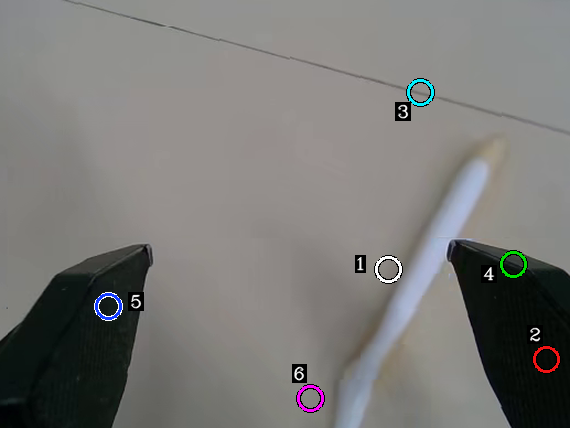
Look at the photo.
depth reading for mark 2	66 mm
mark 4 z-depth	77 mm
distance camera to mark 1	172 mm
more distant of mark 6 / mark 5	mark 6
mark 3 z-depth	224 mm
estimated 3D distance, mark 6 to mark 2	96 mm
